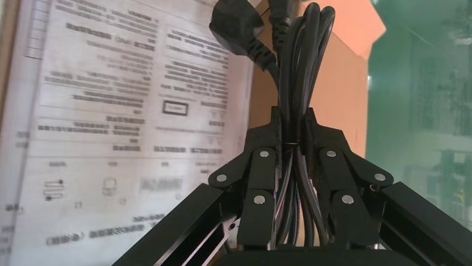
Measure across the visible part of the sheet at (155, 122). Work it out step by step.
Actual size ~ 14.9 cm
Opposite edges: (33, 106), (240, 134)
Size in pixels = sqrt((240 - 33)**2 + (134 - 106)**2) = 209 px
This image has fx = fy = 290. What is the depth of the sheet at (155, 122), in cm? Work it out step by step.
Distance from the camera = focal length * actual size / size in pixels = 290 * 14.9 / 209 = 20.7 cm
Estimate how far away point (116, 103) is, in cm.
19.2
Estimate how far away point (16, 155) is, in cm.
15.6
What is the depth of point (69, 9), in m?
0.171
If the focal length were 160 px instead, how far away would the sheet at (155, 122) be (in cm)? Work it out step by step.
Distance from the camera = focal length * actual size / size in pixels = 160 * 14.9 / 209 = 11.4 cm
